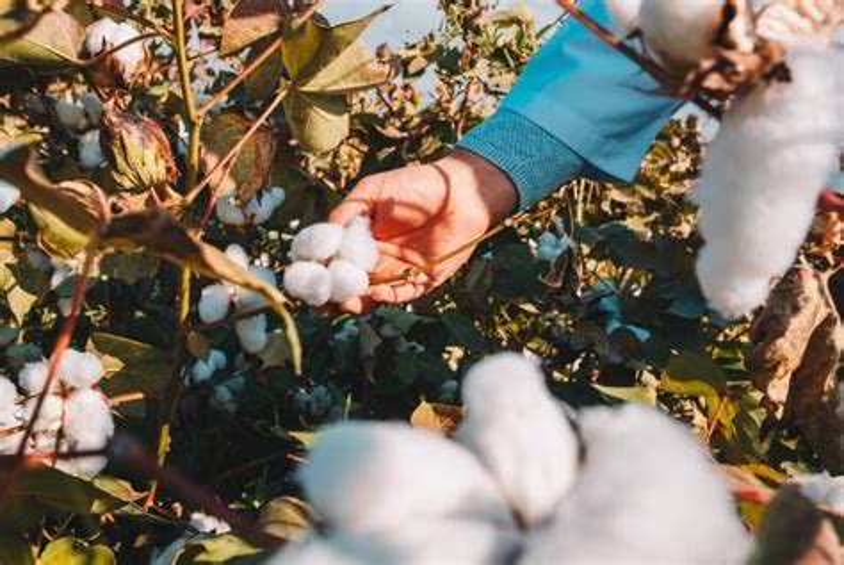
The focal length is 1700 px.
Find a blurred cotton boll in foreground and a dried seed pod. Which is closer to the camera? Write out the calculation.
Blurred cotton boll in foreground: at (764, 182), depth ≈ 58.4 cm
Dried seed pod: at (136, 152), depth ≈ 86.2 cm
Compare the depths: 58.4 < 86.2
Closer to the camera: blurred cotton boll in foreground
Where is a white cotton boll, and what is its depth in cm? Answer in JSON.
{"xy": [396, 478], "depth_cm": 46.8}
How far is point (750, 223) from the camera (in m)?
0.584
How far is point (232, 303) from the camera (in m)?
0.879
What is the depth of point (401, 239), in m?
1.028
